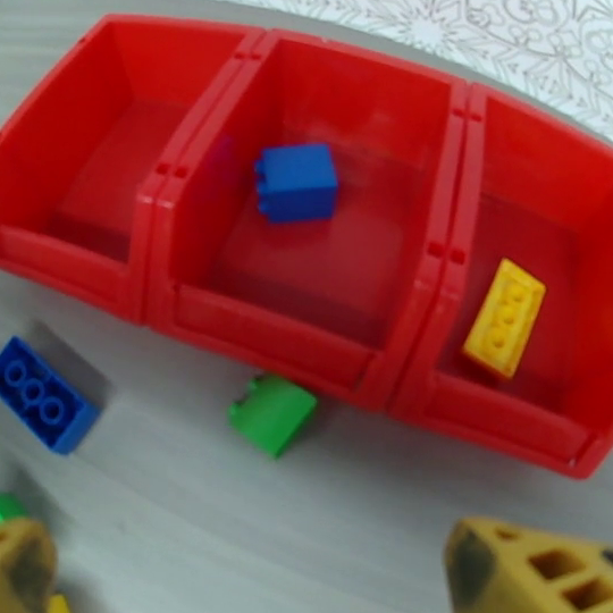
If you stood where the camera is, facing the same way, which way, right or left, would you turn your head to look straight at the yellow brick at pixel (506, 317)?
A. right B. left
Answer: A.
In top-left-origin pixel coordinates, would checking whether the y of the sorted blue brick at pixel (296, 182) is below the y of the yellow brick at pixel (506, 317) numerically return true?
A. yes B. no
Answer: A.
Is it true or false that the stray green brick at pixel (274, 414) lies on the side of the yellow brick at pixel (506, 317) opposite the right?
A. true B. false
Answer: A.
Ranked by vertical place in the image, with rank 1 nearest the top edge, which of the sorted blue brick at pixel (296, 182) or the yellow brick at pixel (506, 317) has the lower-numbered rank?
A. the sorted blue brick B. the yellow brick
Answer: A.
